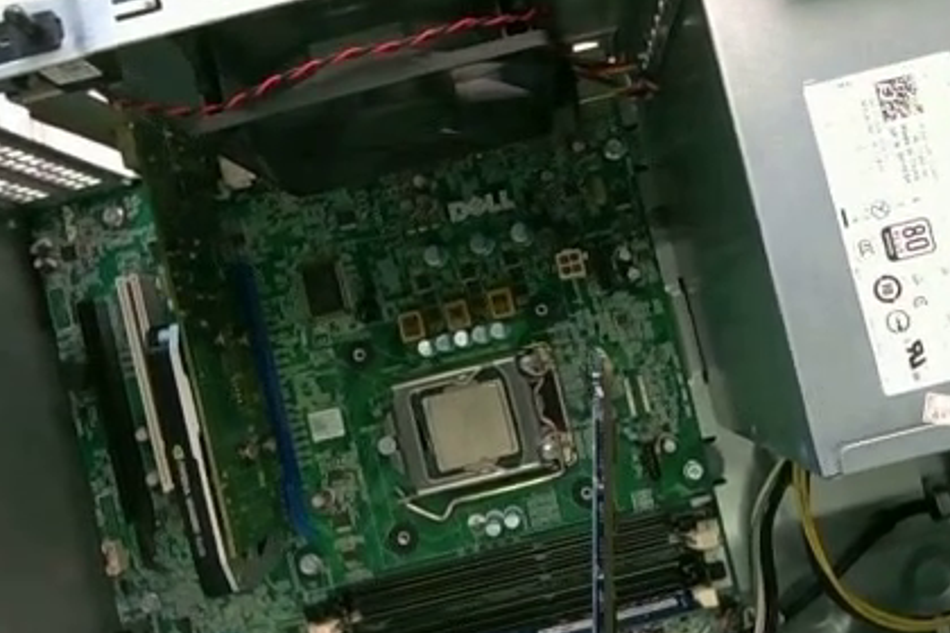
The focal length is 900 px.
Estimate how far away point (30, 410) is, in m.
0.340
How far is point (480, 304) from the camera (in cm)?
35.7
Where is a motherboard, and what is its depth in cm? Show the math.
Position in the image: (333, 399)
Edges: (92, 479), (684, 370)
Span in pixels = √((684 − 92)² + (479 − 370)²) = 602 px
Physical span ≈ 24.1 cm
Depth = focal length × physical span / span in pixels = 900 × 24.1 / 602 = 36.0 cm
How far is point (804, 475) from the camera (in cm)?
33.3
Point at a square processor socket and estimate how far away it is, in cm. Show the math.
Position in the image: (485, 426)
Edges: (398, 443), (564, 407)
Span in pixels = √((564 − 398)² + (443 − 407)²) = 170 px
Physical span ≈ 6.7 cm
Depth = focal length × physical span / span in pixels = 900 × 6.7 / 170 = 35.5 cm
